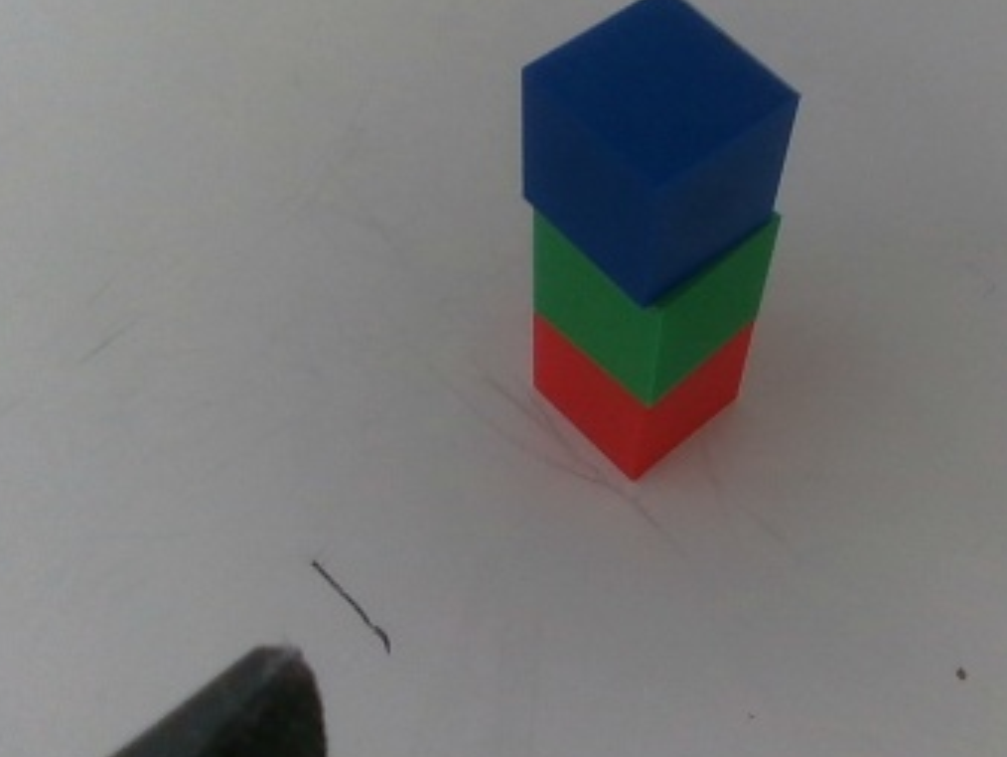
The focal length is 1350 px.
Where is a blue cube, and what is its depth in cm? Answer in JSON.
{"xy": [656, 111], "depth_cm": 32.4}
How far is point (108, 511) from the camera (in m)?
0.417
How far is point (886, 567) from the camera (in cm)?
43.5
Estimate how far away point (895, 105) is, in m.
0.531
